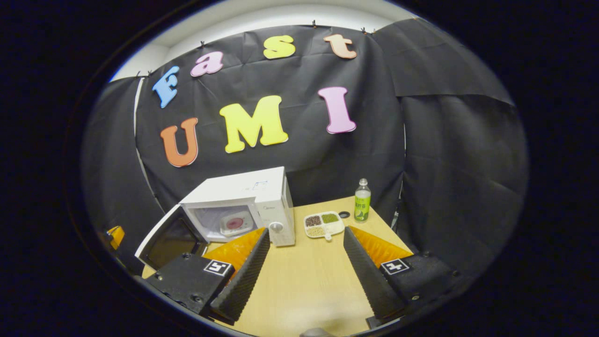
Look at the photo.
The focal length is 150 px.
Operator: Depth to point <262, 151>, please. A rough figure will do. Reply in plain English.
Robot: The camera is 0.81 m from point <262, 151>.
Operator: Compared with point <398, 238>, is point <215, 94> closer to the camera? Return a boolean.
Robot: False
Operator: Figure out whether point <311, 137> or point <389, 253> is nearer the camera. Reply in plain English.
Robot: That would be point <389, 253>.
